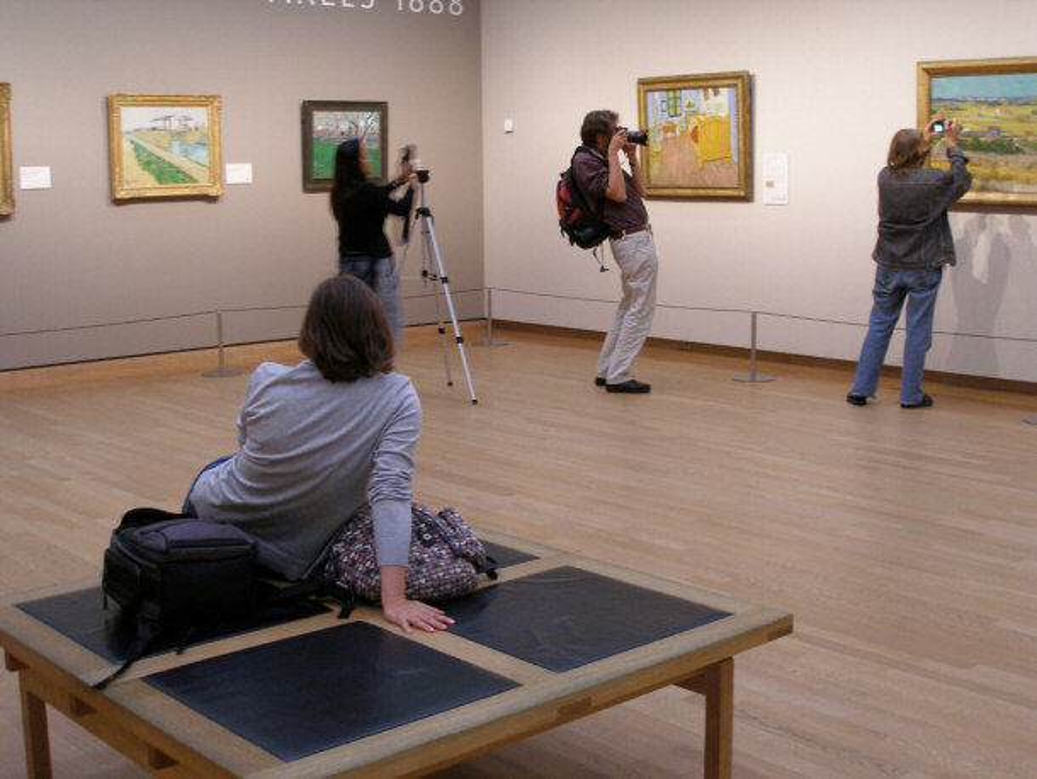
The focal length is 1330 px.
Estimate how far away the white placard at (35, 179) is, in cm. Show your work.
Endpoints: (18, 177), (51, 177)
Real size ~ 27.2 cm
Size in the image = 51 - 18 = 33 px
Depth = focal length * real size / size in the image = 1330 * 27.2 / 33 = 1096.2 cm
